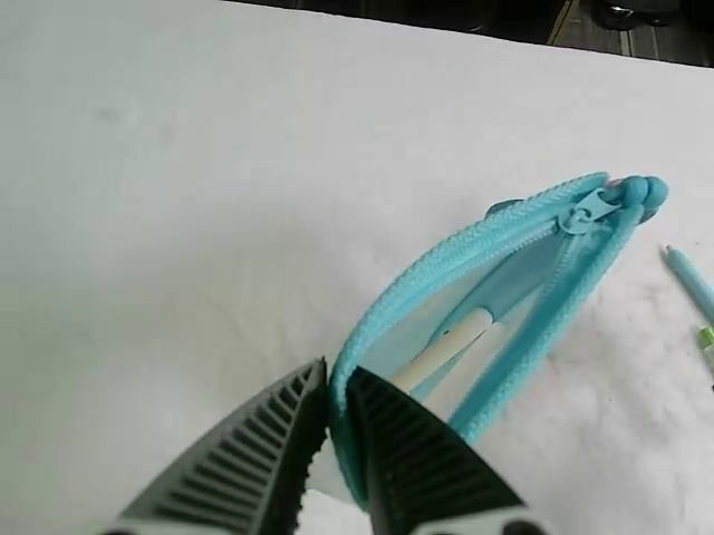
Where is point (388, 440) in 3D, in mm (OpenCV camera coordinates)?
(7, 36, 107)

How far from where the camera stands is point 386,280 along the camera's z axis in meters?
0.358

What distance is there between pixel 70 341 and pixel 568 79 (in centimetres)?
43.8

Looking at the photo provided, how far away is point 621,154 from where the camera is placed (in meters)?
0.404

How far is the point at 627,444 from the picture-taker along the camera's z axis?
319 millimetres

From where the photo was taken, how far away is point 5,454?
31.0cm

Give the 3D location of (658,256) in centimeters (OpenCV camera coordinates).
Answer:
(22.0, -1.0, 37.0)

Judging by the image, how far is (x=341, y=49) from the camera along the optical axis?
442 millimetres

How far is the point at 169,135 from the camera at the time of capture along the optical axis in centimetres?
40.5

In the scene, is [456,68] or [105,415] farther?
[456,68]

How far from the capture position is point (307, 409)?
0.120m

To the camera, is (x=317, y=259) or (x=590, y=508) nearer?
(x=590, y=508)

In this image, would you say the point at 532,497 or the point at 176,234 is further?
the point at 176,234

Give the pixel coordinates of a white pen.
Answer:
(445, 347)

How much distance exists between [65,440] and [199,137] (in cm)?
23.7

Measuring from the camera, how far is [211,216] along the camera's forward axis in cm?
37.7

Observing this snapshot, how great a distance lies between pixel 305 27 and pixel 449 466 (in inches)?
17.37

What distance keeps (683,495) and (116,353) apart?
37.0 cm
